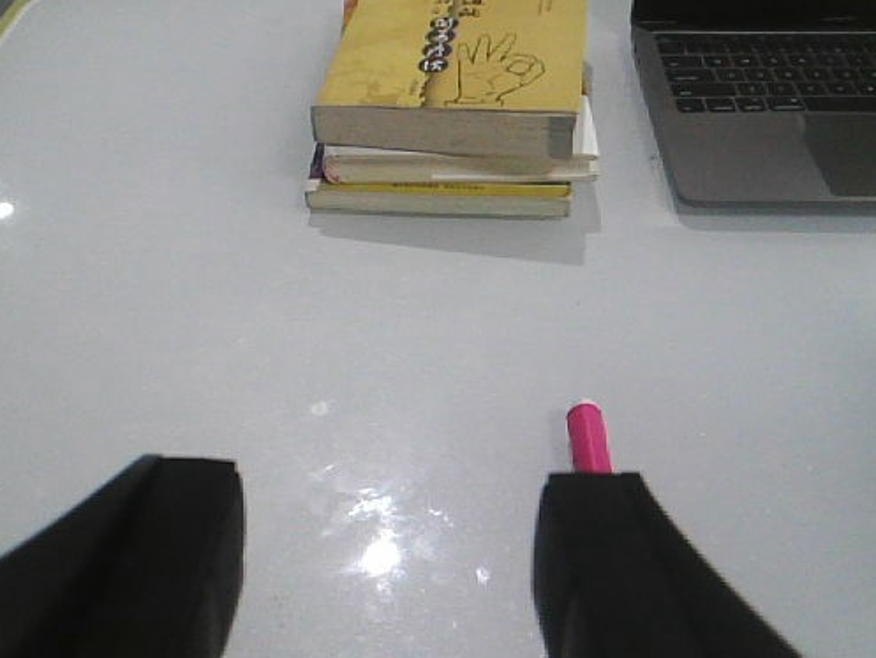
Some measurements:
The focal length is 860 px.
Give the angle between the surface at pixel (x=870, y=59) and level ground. 0 deg
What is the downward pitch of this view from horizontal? 46 deg
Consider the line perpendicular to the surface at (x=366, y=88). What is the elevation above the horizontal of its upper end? 88 deg
